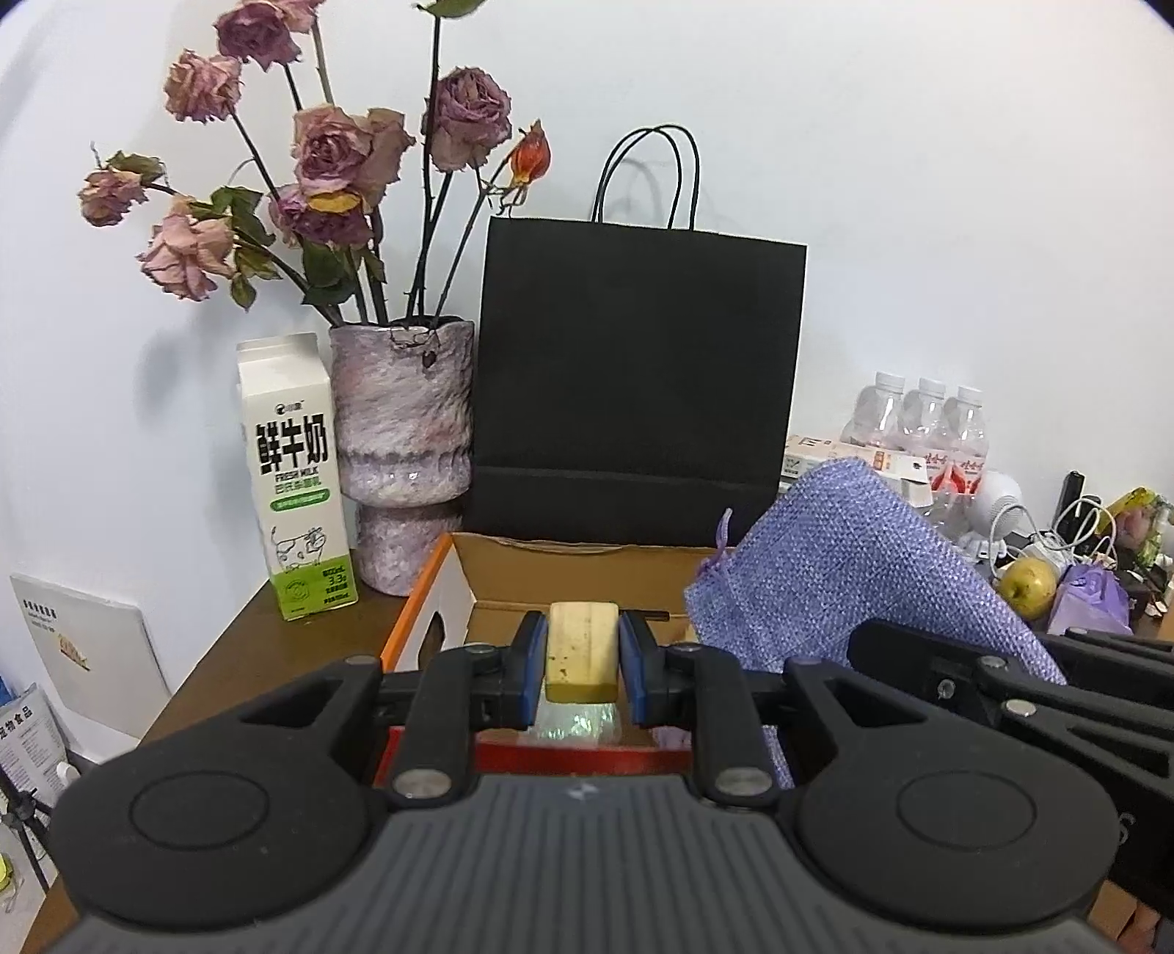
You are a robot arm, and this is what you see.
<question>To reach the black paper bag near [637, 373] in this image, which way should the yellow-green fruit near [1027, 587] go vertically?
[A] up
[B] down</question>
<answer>A</answer>
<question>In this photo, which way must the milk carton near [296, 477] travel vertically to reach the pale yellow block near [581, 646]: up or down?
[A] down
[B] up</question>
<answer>A</answer>
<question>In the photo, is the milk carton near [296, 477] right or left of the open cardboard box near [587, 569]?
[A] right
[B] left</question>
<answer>B</answer>
